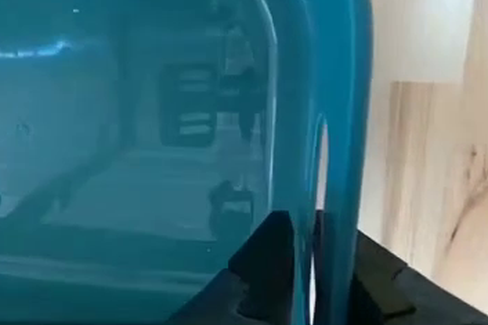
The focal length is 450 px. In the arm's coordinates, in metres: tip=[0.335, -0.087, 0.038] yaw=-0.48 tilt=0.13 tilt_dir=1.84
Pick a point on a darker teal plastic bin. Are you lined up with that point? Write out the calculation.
Darker teal plastic bin: pixel (89, 62)
Spot straight below the gripper: (300, 178)
Error right in the picture: about -0.073 m
Error up in the picture: about 0.038 m
Picture right, in the arm's axes = (cos(yaw), sin(yaw)) = (cos(-0.48), sin(-0.48)) = (0.887, -0.462)
Picture up, in the arm's axes = (-sin(yaw), cos(yaw)) = (0.462, 0.887)
Move = error right * picture right + error up * picture up = -0.073 * (0.887, -0.462) + 0.038 * (0.462, 0.887) = (-0.047, 0.067) m
New position = tip + move = (0.335, -0.087) + (-0.047, 0.067) = (0.288, -0.020) m
Distance to move = sqrt((-0.047)^2 + 0.067^2) = 0.082 m
Lined up (within 0.02 m)? 0.082 >= 0.02, so no
